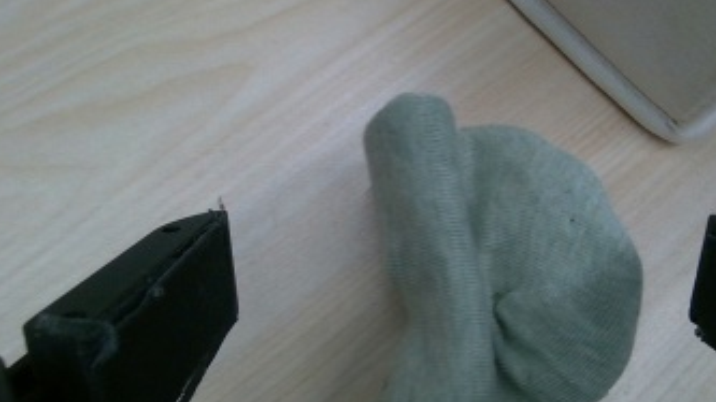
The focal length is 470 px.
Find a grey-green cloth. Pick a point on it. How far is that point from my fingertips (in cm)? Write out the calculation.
Where the fingertips would meet: at (461, 235), depth ≈ 11.4 cm
Grey-green cloth: at (514, 261), depth ≈ 10.7 cm
Forward = object depth − fingertip depth = 10.7 − 11.4 = -0.7 cm
Right of the fingertips ≈ 1.2 cm
Down from the fingertips ≈ 0.6 cm
Distance = √(forward² + right² + down²) = √((-0.7)² + 1.2² + 0.6²) = 1.5 cm
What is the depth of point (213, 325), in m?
0.079
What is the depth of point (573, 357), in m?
0.101
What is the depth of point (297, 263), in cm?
13.6
